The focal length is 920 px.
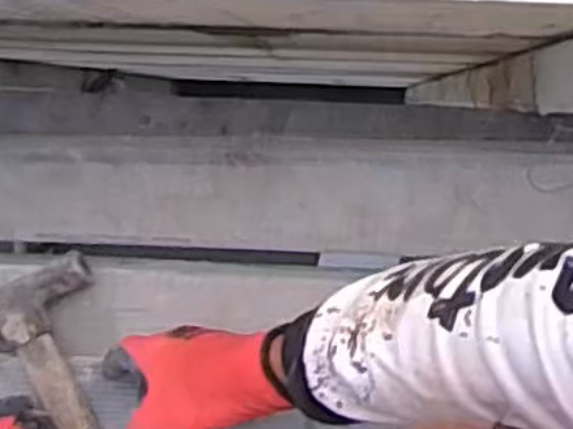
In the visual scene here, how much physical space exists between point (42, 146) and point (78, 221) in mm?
64

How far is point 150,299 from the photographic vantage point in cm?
70.4

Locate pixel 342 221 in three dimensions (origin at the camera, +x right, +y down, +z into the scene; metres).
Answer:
(0.041, 0.004, 0.687)

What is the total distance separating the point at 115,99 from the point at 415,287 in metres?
0.434

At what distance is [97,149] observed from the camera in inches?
27.61

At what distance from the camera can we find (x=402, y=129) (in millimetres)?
776

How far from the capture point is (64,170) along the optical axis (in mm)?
699

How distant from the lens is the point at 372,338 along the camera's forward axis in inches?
18.14

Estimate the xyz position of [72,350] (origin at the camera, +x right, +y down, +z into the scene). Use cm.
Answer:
(-16.2, 10.2, 69.4)

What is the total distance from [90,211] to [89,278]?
2.00 inches

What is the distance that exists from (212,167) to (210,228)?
0.154 ft

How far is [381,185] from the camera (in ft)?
2.224

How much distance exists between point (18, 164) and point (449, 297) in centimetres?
40.0

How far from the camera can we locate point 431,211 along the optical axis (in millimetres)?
679

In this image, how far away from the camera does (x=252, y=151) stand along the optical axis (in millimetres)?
691

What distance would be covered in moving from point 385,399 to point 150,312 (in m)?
0.286

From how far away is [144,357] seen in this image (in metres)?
0.593

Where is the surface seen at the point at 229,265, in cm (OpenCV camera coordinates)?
(-4.5, 3.8, 70.7)
